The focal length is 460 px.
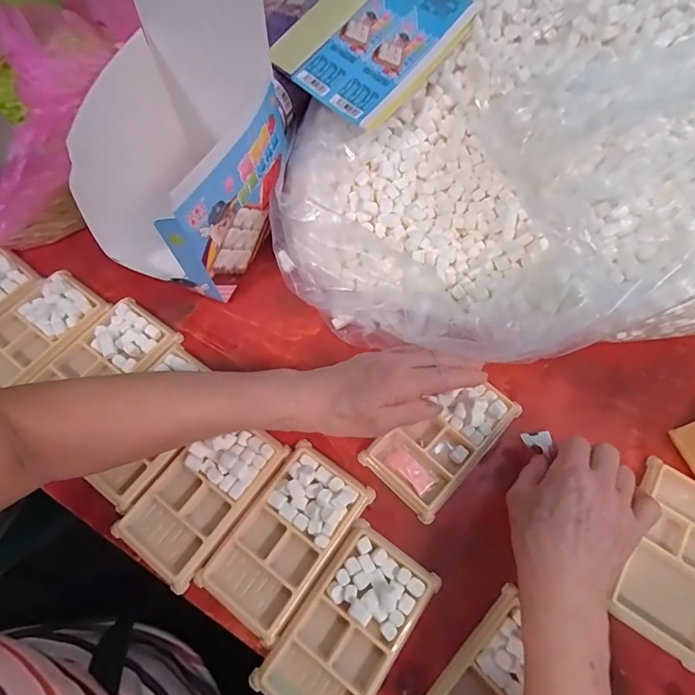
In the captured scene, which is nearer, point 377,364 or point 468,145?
point 377,364

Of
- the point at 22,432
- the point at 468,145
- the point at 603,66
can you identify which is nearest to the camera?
the point at 22,432

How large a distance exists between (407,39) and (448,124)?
3.47 inches

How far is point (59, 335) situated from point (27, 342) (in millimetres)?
33

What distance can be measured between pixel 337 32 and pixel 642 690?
24.01 inches

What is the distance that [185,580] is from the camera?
35.9cm

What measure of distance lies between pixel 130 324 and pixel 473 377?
32.9 cm

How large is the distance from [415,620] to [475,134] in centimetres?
45.0

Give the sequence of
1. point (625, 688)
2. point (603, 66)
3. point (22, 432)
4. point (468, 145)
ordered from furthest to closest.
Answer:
point (468, 145)
point (603, 66)
point (625, 688)
point (22, 432)

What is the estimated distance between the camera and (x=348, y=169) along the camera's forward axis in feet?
1.489

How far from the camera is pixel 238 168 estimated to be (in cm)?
39.3

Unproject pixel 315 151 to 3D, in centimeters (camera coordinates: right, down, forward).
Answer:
(-3.0, -18.4, 43.0)

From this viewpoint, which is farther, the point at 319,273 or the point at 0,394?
the point at 319,273

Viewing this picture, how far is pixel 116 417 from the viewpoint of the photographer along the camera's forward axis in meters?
0.312

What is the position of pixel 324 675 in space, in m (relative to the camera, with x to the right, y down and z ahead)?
(-0.017, 0.244, 0.339)

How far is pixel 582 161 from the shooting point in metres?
0.408

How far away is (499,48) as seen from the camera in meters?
0.448

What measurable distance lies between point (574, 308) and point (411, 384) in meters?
0.144

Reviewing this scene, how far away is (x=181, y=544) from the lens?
375 millimetres

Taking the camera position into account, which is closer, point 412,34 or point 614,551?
point 614,551

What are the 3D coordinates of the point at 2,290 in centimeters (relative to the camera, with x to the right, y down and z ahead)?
(-35.4, -5.9, 46.8)

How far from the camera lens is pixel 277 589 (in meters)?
0.360

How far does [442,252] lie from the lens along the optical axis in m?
0.447
